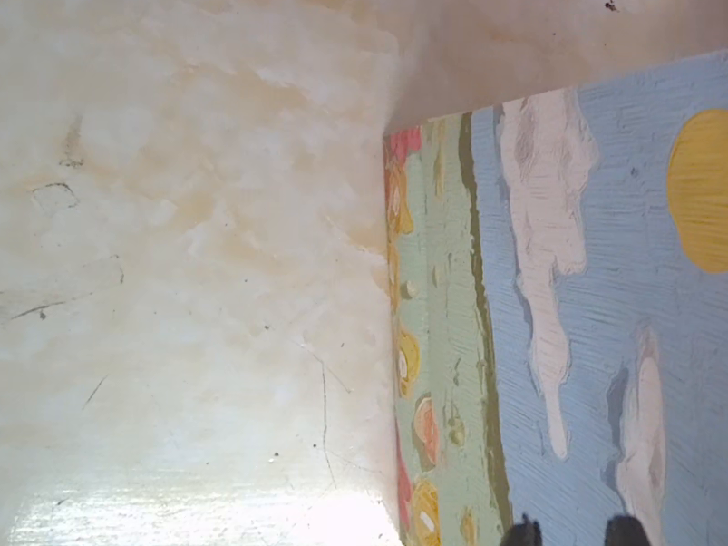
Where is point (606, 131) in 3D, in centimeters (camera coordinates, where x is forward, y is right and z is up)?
(11.3, 4.8, 2.7)

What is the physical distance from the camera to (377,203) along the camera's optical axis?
13.28 inches

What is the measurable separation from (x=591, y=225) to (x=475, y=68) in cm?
24.2

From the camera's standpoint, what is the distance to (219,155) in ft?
1.047

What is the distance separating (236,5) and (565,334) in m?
0.244

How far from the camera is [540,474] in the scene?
0.493 feet

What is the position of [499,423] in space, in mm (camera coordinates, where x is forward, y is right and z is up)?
(176, 39, -40)

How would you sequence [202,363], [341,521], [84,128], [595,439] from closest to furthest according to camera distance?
[595,439] → [84,128] → [202,363] → [341,521]

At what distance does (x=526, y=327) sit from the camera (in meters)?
0.154

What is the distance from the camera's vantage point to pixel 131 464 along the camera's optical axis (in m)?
0.328

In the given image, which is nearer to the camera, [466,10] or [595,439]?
[595,439]

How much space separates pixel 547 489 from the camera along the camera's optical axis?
5.81 inches

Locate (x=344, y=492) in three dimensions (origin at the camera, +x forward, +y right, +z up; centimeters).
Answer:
(35.1, -0.5, -10.6)

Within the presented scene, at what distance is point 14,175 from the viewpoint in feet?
1.002

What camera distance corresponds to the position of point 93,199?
1.022 feet

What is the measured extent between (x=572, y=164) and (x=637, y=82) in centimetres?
2.6

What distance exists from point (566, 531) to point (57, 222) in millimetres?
251

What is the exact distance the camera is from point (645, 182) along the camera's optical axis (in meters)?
0.102

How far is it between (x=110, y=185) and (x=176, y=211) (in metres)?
0.026

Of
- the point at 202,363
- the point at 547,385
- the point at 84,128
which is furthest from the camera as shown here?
the point at 202,363

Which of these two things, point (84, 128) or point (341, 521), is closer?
point (84, 128)

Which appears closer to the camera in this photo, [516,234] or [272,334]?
[516,234]

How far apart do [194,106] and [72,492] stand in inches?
6.44
